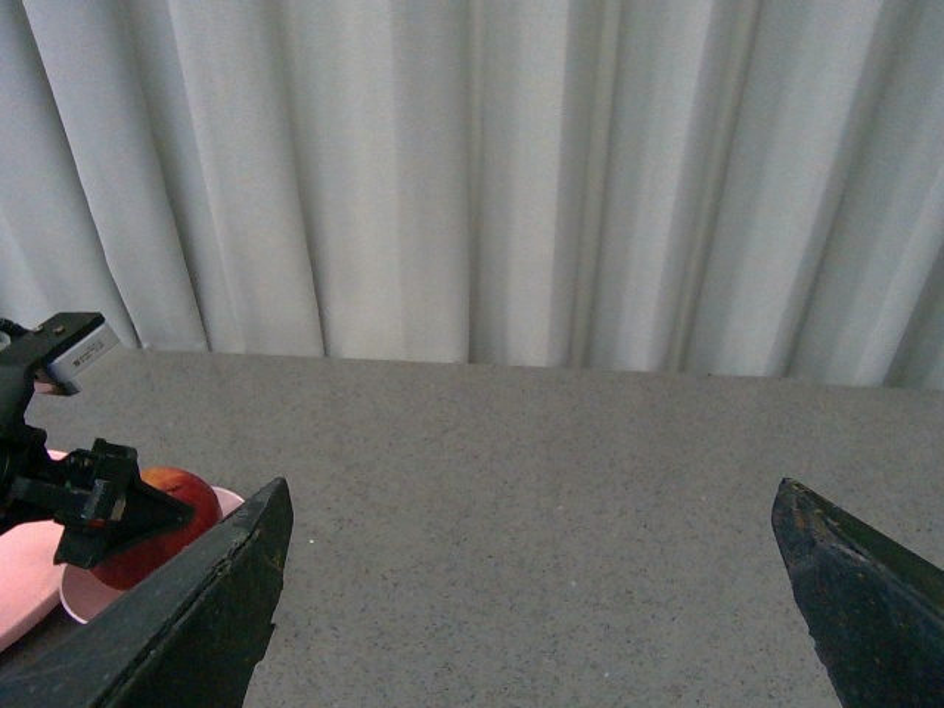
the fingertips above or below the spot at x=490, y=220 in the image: below
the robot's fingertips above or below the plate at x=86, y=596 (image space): above
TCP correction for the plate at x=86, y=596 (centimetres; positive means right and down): [-26.0, +25.3]
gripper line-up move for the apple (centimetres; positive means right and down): [-22.2, +22.2]
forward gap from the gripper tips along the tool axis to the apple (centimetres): 17.2
